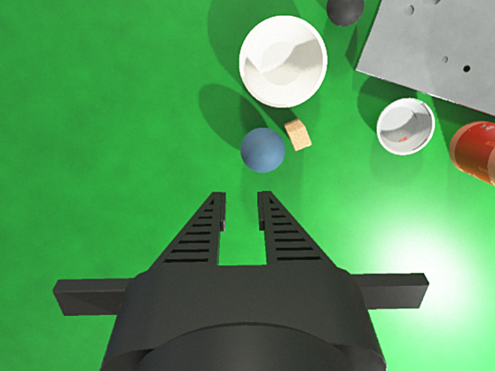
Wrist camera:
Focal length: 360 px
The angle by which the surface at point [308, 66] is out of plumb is 52 deg.
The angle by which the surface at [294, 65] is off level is 0 deg.
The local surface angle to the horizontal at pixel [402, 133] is 0 deg.
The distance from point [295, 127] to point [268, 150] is 4.3 centimetres.
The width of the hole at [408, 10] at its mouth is 1.2 centimetres.
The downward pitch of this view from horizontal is 73 deg.
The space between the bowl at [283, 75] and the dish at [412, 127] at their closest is 8.5 centimetres.
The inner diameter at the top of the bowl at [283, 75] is 9.5 centimetres.
